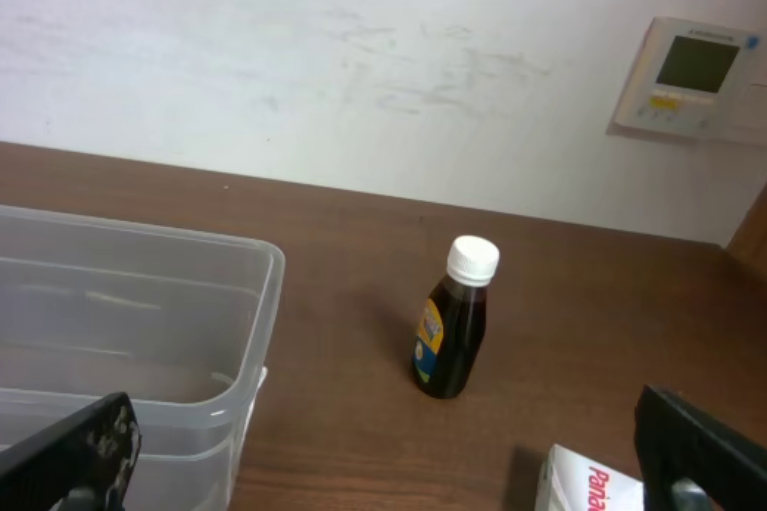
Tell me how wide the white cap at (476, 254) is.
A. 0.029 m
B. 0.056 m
A
